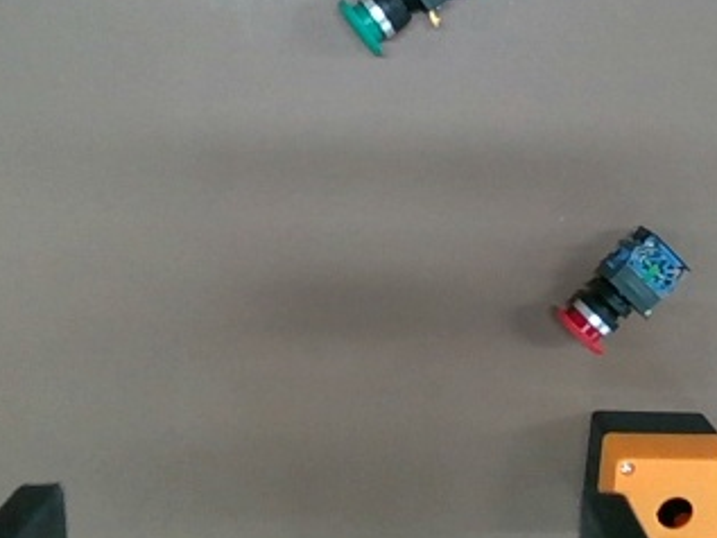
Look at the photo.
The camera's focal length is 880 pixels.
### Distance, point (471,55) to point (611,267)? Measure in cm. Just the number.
15.4

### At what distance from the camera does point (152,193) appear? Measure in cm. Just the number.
53.8

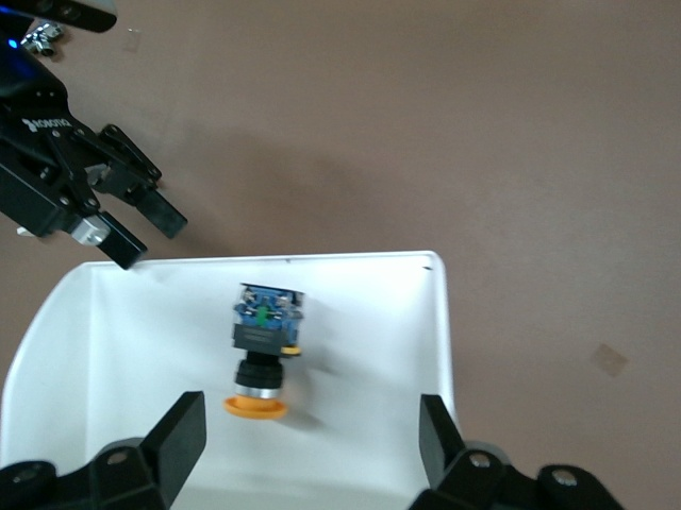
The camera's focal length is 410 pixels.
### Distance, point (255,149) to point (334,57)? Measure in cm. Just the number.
14.6

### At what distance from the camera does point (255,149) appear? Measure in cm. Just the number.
50.9

